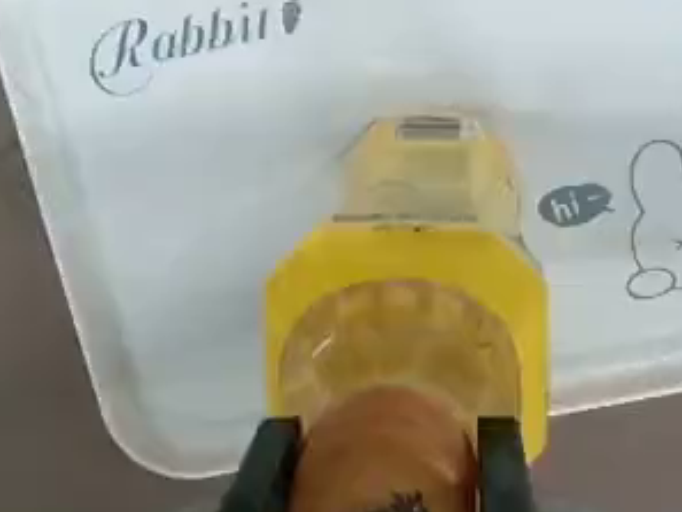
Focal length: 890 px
Could you tell me how far apart the Rock Sugar Pear bottle at pixel (398, 304) and the Rabbit tray at pixel (83, 256) really are? In cm, please.
Answer: 22.9cm
From where this photo was taken, how far away is point (33, 393)? In cm, please.
Answer: 39.5cm
hey which is further back, point (595, 3) or the Rabbit tray at pixel (83, 256)
Answer: the Rabbit tray at pixel (83, 256)
